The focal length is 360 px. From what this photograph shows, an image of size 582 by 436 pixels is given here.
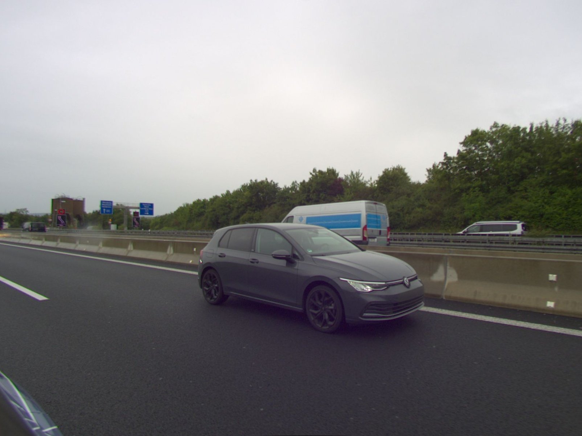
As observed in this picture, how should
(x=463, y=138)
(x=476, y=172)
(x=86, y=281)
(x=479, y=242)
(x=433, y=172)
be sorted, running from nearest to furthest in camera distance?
(x=86, y=281) < (x=479, y=242) < (x=476, y=172) < (x=463, y=138) < (x=433, y=172)

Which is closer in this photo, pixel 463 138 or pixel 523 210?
pixel 523 210

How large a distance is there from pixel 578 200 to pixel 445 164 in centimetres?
1683

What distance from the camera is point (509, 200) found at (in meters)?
40.4

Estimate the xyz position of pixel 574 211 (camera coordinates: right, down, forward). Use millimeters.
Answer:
(28503, -663, 35055)

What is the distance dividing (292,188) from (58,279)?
64.4 m

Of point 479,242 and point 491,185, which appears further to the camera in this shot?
point 491,185

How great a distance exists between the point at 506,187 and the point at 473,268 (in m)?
41.5

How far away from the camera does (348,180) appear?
6383 cm

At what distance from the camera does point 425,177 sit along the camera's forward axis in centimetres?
5886

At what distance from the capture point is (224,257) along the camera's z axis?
247 inches

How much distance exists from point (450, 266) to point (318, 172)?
206 feet

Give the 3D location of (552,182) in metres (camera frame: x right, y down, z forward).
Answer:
(28.88, -3.78, 38.70)

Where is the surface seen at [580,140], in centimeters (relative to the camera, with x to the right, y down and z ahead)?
(3275, -852, 3939)

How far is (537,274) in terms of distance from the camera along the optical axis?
5.74 meters

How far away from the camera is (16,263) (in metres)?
14.9

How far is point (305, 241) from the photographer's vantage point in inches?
280

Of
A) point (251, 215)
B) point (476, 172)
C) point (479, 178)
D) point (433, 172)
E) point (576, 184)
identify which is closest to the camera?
point (576, 184)

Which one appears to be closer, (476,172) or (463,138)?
(476,172)

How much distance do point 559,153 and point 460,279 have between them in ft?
136

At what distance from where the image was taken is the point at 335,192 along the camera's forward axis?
63921 mm

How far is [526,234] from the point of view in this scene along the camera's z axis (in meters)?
19.1

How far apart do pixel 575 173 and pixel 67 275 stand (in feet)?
142
